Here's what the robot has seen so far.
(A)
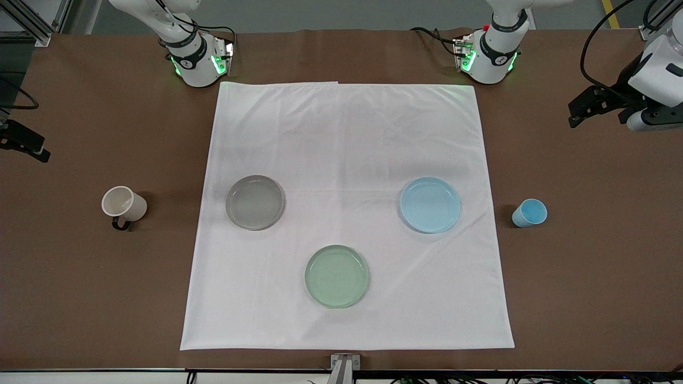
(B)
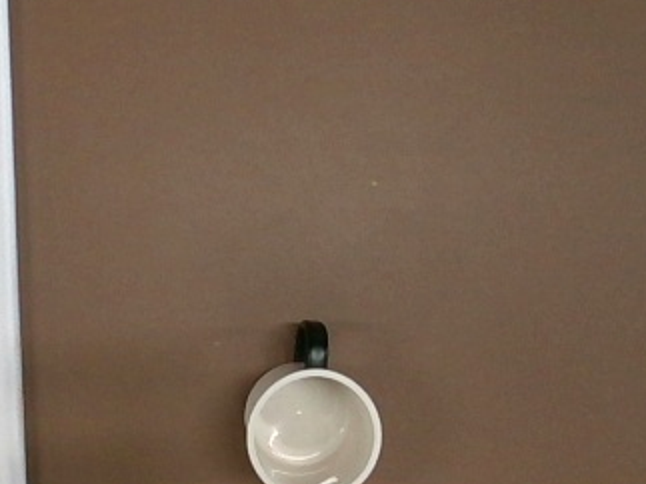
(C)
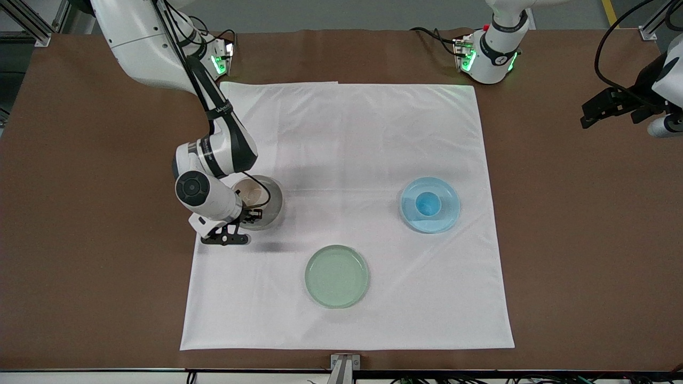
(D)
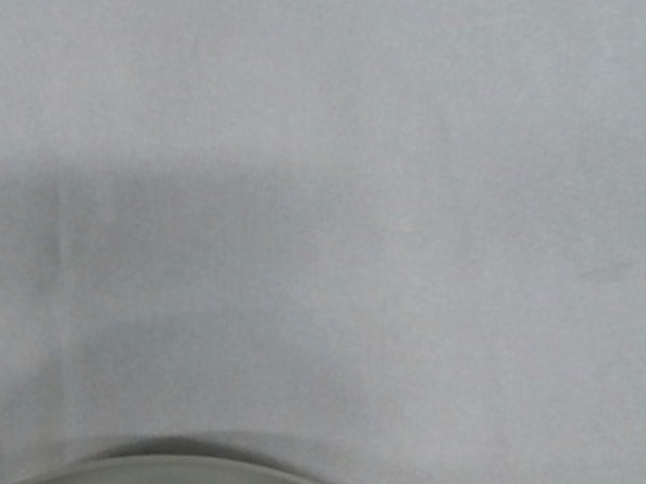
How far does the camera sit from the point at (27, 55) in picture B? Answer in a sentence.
The depth of the point at (27, 55) in picture B is 59.0 cm.
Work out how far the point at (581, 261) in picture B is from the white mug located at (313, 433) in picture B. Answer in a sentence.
The distance of the point at (581, 261) in picture B from the white mug located at (313, 433) in picture B is about 25.4 cm.
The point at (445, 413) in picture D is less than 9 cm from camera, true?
no
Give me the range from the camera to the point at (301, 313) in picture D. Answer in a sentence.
In camera coordinates, the point at (301, 313) in picture D has a depth of 18.8 cm.
